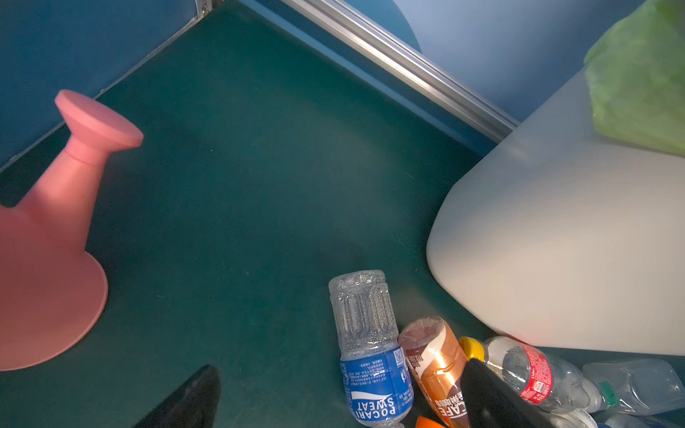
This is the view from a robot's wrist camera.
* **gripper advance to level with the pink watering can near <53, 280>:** 7.0 centimetres
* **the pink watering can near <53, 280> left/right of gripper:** left
